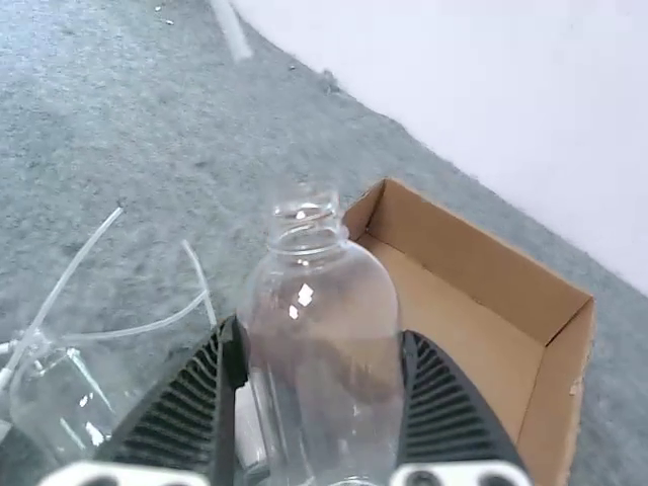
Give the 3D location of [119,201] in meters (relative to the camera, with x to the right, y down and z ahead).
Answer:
(-0.153, -0.030, 0.330)

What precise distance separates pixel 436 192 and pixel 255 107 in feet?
0.69

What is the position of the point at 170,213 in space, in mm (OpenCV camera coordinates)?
(-119, -23, 335)

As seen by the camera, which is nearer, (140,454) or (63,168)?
(140,454)

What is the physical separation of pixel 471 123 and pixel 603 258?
205mm

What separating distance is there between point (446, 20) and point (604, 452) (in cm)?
42.9

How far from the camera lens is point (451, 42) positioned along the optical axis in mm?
499

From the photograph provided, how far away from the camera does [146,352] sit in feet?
0.84

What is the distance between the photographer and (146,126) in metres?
0.40

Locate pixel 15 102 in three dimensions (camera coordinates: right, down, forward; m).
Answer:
(-0.261, -0.116, 0.376)

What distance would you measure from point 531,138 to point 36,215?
1.511 feet

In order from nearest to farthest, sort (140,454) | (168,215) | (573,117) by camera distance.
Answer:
(140,454) → (168,215) → (573,117)

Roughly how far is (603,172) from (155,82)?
0.46 metres

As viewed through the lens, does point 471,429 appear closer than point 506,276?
Yes

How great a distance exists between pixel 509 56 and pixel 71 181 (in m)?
0.42

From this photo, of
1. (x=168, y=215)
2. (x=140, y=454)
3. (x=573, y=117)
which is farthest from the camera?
(x=573, y=117)

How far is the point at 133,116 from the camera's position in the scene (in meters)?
0.40

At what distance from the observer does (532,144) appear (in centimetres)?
49.4

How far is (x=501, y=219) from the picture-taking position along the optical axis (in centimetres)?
49.1

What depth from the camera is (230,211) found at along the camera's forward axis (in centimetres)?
35.6

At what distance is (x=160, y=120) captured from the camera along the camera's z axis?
0.41 m

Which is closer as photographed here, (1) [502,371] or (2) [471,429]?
(2) [471,429]

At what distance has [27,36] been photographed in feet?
1.48
